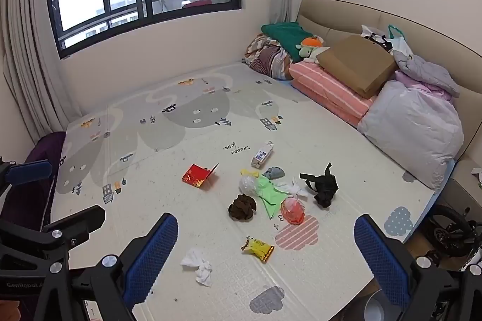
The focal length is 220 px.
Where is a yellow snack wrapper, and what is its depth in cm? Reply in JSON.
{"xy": [258, 247], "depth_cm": 59.6}
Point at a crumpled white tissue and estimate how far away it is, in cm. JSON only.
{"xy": [199, 263], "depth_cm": 56.4}
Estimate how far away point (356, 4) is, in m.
1.218
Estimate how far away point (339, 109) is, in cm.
112.3
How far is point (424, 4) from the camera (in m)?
0.813
